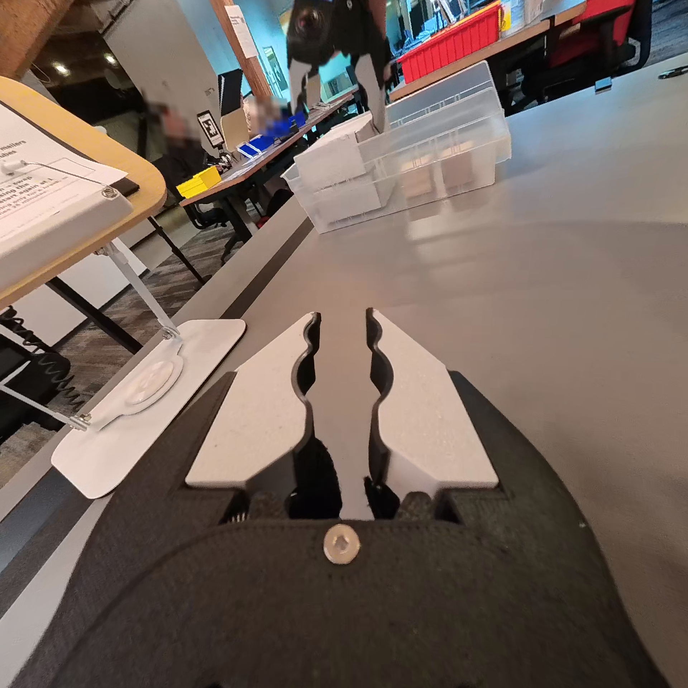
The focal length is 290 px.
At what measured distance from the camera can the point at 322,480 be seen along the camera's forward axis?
184 millimetres

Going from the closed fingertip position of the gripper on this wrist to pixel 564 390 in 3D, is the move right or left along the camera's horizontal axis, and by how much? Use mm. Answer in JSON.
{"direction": "right", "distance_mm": 126}

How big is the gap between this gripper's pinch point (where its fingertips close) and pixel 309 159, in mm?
349

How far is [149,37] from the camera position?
4.863 meters

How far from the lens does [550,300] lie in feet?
0.698

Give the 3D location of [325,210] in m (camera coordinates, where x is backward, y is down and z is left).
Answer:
(-0.449, -0.207, 0.029)

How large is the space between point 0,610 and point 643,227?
566 millimetres

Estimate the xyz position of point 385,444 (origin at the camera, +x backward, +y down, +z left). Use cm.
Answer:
(-7.1, 2.4, -1.0)

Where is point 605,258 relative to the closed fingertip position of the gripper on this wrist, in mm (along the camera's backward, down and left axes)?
(-68, -49, -198)

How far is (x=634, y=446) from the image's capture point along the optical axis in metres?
0.136

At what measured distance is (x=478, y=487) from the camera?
0.062 metres

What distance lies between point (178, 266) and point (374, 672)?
4.605 m

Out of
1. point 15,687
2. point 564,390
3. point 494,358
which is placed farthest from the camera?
point 494,358

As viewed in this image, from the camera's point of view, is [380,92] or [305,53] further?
[380,92]

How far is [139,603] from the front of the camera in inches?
1.68

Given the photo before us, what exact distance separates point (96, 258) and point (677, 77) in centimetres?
498.5

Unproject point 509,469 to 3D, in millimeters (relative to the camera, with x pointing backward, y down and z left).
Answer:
(-65, 28, -37)

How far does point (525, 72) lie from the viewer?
1641mm

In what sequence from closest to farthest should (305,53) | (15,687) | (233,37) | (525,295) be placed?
(15,687)
(525,295)
(305,53)
(233,37)

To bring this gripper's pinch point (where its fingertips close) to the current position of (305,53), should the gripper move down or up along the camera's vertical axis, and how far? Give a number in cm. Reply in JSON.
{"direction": "up", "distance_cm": 27.3}

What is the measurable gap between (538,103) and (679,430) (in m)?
2.304

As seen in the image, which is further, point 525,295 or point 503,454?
point 525,295

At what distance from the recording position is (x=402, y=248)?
350 mm

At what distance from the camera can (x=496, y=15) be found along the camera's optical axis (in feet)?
3.761

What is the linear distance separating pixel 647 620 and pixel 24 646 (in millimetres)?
338

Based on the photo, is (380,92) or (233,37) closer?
(380,92)

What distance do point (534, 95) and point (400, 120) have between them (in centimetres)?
188.2
